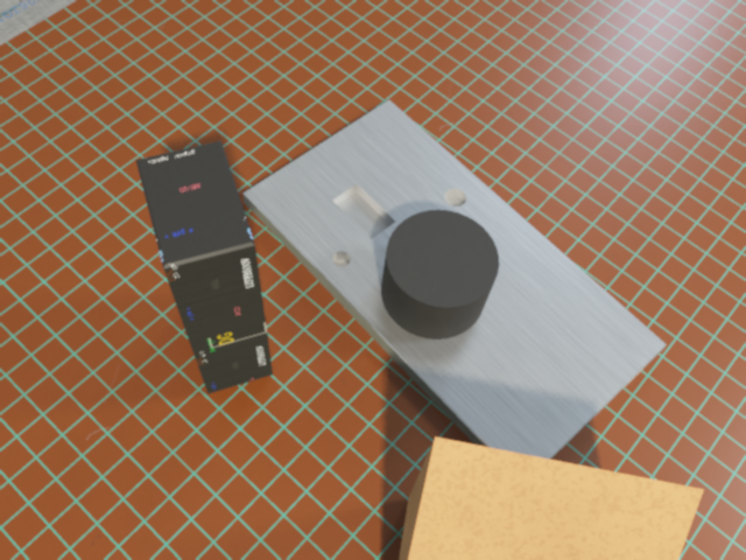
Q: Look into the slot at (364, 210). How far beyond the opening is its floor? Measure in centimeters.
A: 0.6
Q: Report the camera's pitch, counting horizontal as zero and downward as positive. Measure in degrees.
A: 61
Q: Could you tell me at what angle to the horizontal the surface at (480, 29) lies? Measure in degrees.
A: 0
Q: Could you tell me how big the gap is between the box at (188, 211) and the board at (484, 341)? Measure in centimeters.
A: 2.6
